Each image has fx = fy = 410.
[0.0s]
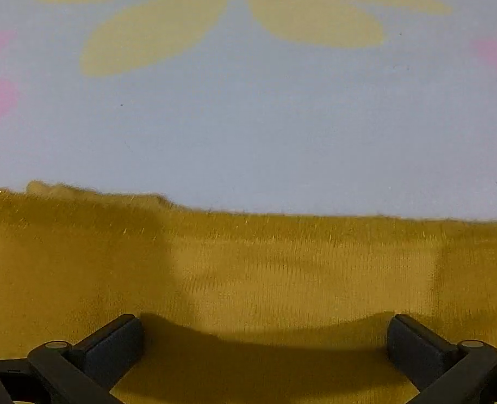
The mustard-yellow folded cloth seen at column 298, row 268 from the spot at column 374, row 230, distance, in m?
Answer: About 0.036m.
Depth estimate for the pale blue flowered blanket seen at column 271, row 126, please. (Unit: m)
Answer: About 0.197m.
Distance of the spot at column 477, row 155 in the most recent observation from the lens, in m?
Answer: About 0.184m.
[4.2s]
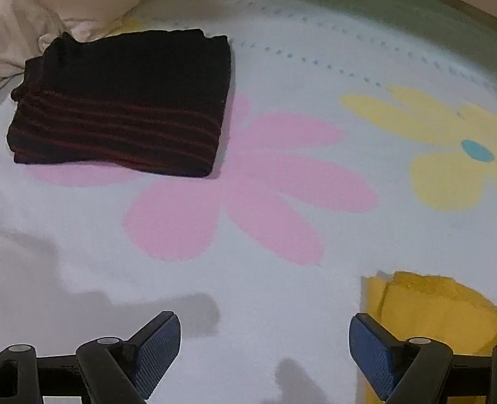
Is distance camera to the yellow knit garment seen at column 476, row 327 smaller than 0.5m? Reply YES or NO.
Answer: YES.
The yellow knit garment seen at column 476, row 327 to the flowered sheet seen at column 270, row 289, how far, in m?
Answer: About 0.148m.
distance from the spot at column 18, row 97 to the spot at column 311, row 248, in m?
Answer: About 0.289m.
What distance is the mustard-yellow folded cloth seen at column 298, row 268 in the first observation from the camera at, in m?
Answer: About 0.147m.
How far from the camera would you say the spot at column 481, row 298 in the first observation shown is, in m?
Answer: About 0.132m.
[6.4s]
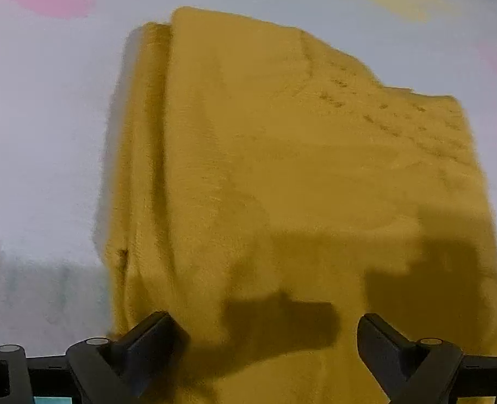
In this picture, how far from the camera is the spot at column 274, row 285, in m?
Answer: About 0.139m.
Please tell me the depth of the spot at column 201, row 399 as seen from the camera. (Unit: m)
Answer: About 0.121m.
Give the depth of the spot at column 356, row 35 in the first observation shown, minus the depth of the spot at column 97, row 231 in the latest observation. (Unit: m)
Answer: 0.093m.
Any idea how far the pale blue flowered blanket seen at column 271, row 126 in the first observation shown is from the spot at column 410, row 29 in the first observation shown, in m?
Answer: About 0.135m.
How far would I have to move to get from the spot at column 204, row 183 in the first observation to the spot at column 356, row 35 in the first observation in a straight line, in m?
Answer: About 0.144m.
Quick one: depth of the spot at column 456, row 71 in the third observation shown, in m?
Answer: About 0.304m.
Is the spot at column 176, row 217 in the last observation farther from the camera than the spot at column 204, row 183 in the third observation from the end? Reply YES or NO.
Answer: NO.
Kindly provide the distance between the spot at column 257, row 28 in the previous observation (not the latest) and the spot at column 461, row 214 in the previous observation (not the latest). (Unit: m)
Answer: About 0.355m.
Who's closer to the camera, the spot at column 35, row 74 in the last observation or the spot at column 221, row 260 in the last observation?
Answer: The spot at column 221, row 260 in the last observation.
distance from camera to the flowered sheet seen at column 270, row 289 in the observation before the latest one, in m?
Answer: About 0.253m.
